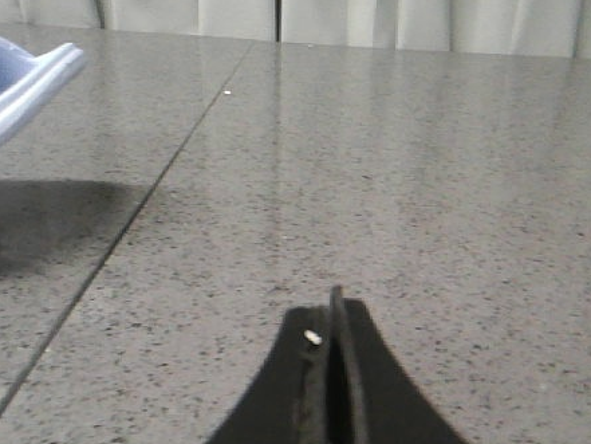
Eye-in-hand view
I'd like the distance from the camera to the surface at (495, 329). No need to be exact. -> Approximately 28 cm.
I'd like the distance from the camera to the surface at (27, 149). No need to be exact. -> Approximately 43 cm.
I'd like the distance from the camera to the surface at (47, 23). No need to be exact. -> Approximately 75 cm.
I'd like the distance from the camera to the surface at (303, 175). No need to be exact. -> Approximately 41 cm.
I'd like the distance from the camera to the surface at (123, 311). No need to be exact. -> Approximately 28 cm.
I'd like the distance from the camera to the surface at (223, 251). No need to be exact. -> Approximately 32 cm.
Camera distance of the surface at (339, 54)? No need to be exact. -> About 69 cm from the camera.
